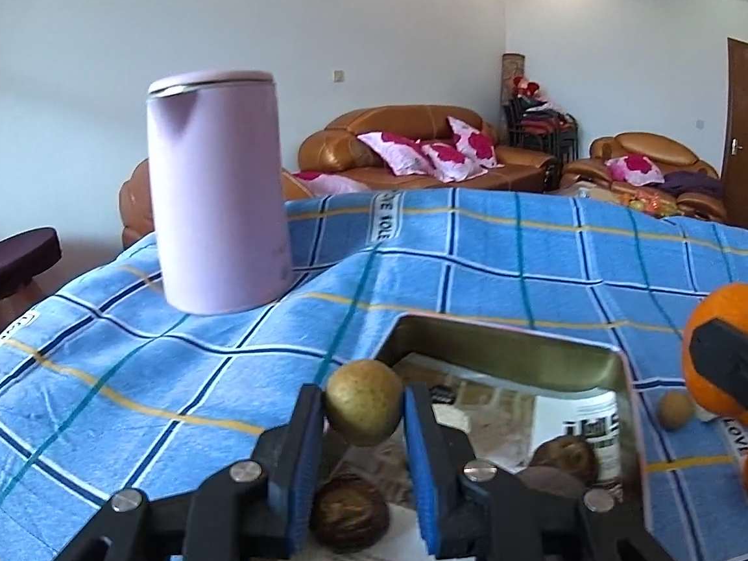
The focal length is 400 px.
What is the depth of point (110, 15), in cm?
135.8
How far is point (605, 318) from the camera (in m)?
0.315
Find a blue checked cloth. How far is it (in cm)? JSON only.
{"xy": [113, 392], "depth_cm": 24.0}
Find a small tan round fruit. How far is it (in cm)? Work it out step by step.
Location: (365, 392)
Edge pixels: (359, 445), (366, 359)
Span in the image = √((366 - 359)² + (445 - 359)²) = 86 px
Actual span ≈ 2.6 cm
Depth = focal length · actual span / span in the image = 400 · 2.6 / 86 = 12.1 cm
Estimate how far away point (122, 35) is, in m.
1.460
